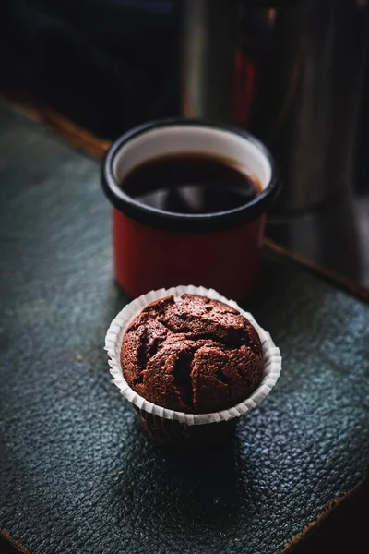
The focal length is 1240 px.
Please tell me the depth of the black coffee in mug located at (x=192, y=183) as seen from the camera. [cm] 63.0
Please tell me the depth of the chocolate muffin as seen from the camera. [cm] 52.9
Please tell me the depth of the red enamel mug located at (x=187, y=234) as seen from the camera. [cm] 57.4
